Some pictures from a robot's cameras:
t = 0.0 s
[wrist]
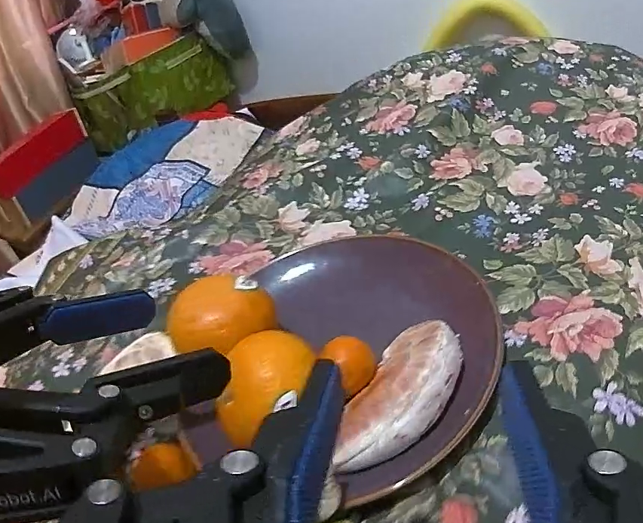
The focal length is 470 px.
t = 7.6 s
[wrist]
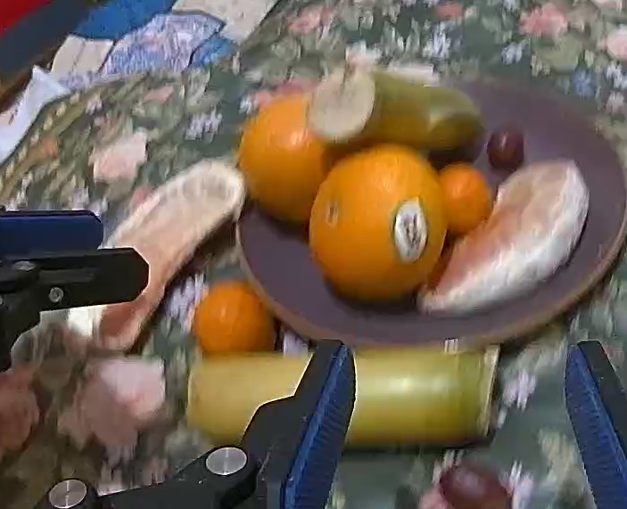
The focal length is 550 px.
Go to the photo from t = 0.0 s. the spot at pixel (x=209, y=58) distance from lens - 162.1 cm
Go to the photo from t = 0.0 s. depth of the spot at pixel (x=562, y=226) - 30.6 cm
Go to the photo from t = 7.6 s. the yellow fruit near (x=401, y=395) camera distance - 17.4 cm
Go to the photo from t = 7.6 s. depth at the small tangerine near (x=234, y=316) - 22.2 cm
